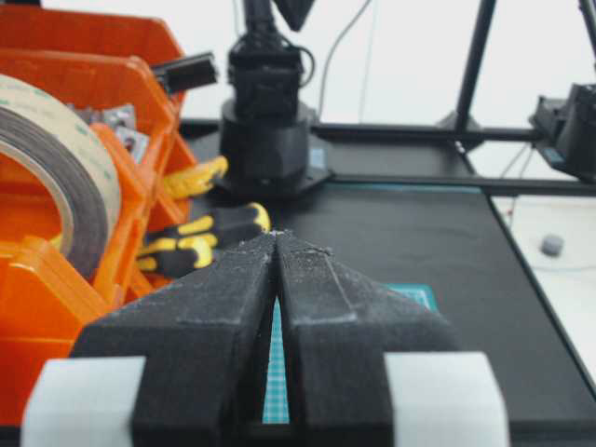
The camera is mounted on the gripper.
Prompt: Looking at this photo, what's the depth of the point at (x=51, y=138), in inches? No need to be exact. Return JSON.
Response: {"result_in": 10}

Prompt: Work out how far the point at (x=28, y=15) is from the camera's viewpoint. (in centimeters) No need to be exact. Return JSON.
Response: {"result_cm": 46}

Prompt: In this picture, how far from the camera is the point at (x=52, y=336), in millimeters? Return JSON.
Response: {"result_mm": 235}

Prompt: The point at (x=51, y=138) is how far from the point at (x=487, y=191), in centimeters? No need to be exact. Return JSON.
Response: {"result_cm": 71}

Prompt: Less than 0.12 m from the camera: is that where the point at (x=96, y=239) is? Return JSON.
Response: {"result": false}

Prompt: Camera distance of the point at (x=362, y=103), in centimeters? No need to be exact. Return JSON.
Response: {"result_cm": 185}

